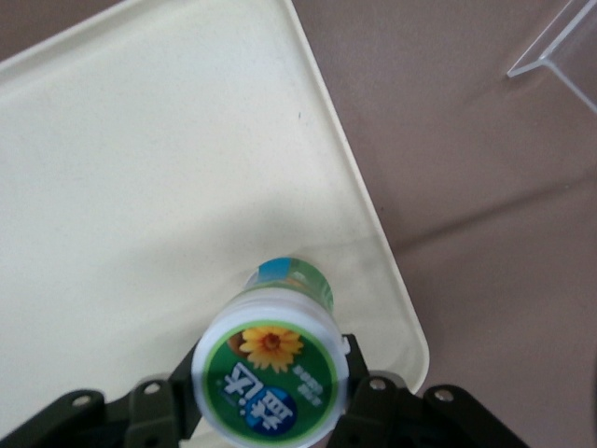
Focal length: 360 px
- what's the real distance the spot at (473,77) to the spot at (91,269)
- 25 centimeters
- Next: the spot at (306,414) or the spot at (385,235), which is closer to the camera?
- The spot at (306,414)
- What distance is the spot at (91,269) from the camera at?
- 22 centimeters
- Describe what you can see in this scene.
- A black gripper is holding a small white container with a green printed lid showing a yellow flower. Behind it is a cream tray on a brownish surface. Part of a clear plastic object shows in the top right corner.
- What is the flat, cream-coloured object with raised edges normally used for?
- Holding or carrying things
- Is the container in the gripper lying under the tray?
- No, it is held above the tray.
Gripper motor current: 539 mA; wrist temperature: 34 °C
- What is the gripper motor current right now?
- 539 mA
- Which of the spot at (492,262) and the point near (271,369) is the camera farther from?
- The spot at (492,262)
